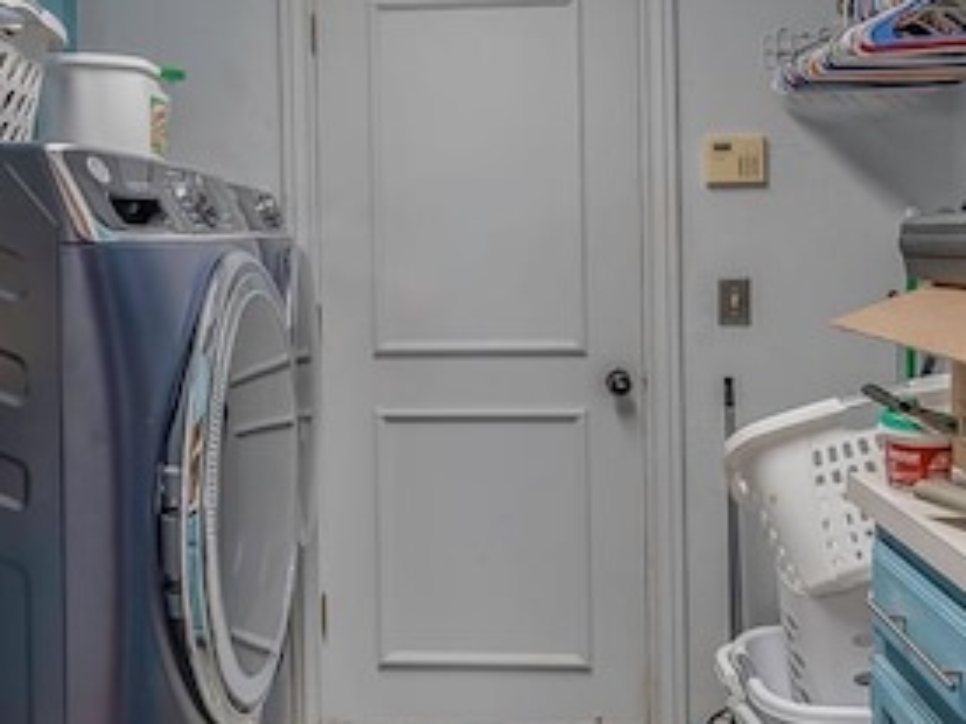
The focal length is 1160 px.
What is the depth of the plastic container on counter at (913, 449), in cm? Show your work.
Edge pixels: (902, 412), (902, 489)
Real size ≈ 10.9 cm
Size in pixels = 489 - 412 = 77 px
Distance = focal length × real size / size in pixels = 1160 × 10.9 / 77 = 164.2 cm
